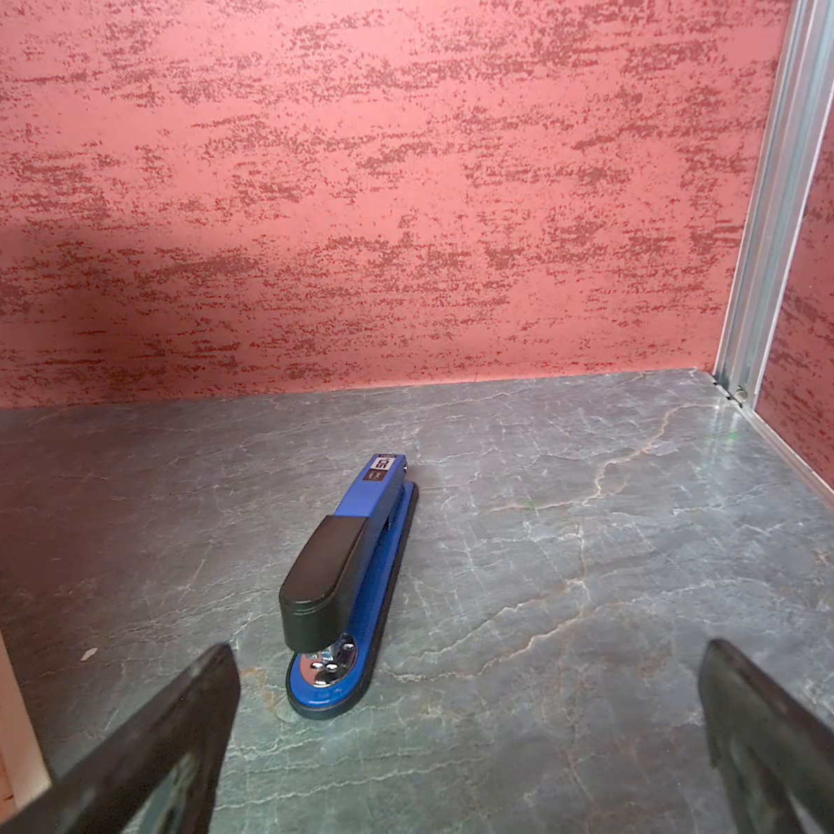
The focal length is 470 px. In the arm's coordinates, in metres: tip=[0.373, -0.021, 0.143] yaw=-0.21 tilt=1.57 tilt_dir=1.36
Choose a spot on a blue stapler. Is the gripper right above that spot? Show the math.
Blue stapler: pixel (351, 577)
Going straight down, the gripper lands: below the picture
Error right in the picture ≈ -0.061 m
Error up in the picture ≈ 0.103 m
Picture right, in the arm's axes = (cos(yaw), sin(yaw)) = (cos(-0.21), sin(-0.21)) = (0.978, -0.208)
Picture up, in the arm's axes = (-sin(yaw), cos(yaw)) = (0.208, 0.978)
Move = error right × picture right + error up × picture up = -0.061 × (0.978, -0.208) + 0.103 × (0.208, 0.978) = (-0.038, 0.113) m
New position = tip + move = (0.373, -0.021) + (-0.038, 0.113) = (0.335, 0.092) m
Length of the move = √((-0.038)² + 0.113²) = 0.119 m
Lined up (within 0.02 m)? 0.119 ≥ 0.02, so no
